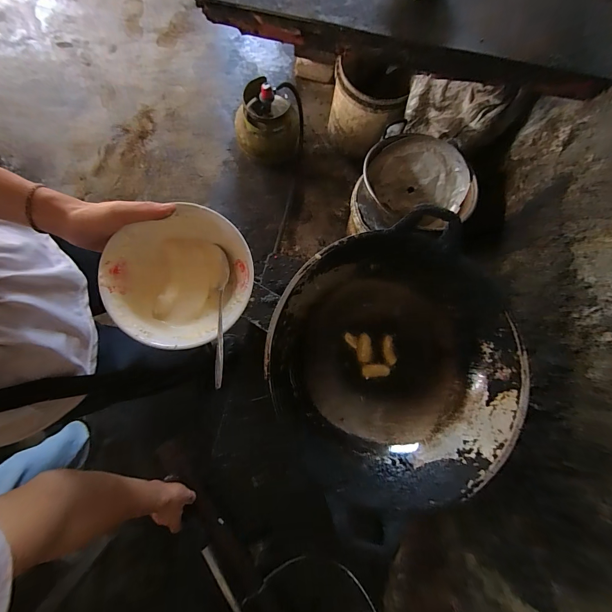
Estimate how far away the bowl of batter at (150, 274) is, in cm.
35.8
